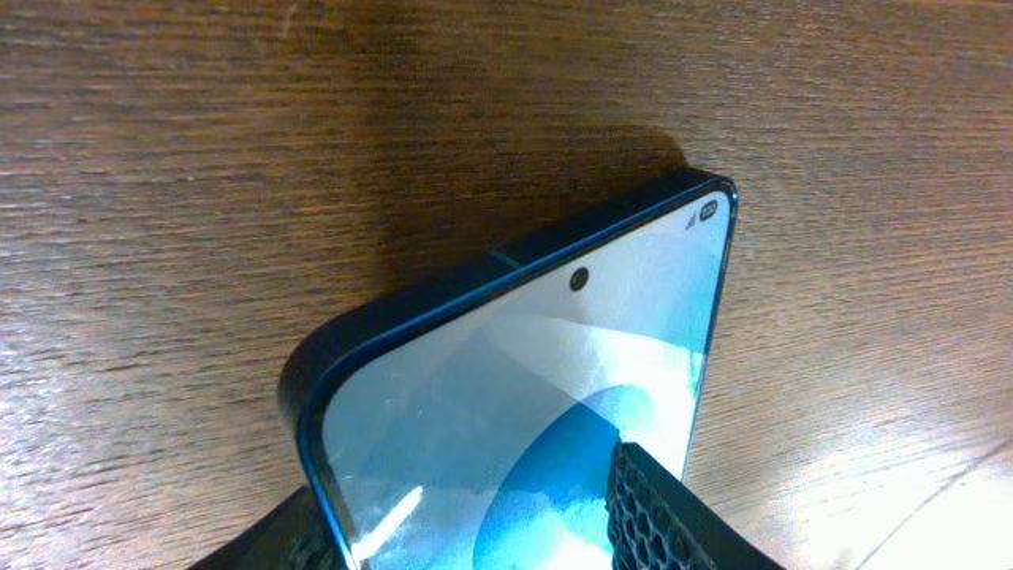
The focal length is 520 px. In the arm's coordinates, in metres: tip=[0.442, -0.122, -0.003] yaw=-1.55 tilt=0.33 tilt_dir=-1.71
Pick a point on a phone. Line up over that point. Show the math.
Phone: pixel (466, 393)
Going straight down, the gripper lands at: (502, 467)
Error right in the image ≈ -0.008 m
Error up in the image ≈ 0.026 m
Image right, in the arm's axes = (cos(yaw), sin(yaw)) = (cos(-1.55), sin(-1.55)) = (0.021, -1.000)
Image up, in the arm's axes = (-sin(yaw), cos(yaw)) = (1.000, 0.021)
Move = error right · image right + error up · image up = -0.008 · (0.021, -1.000) + 0.026 · (1.000, 0.021) = (0.026, 0.009) m
Target = tip + move = (0.442, -0.122) + (0.026, 0.009) = (0.468, -0.113) m
Length of the move = √(0.026² + 0.009²) = 0.028 m
Lined up before the move (within 0.02 m)? 0.028 ≥ 0.02, so no
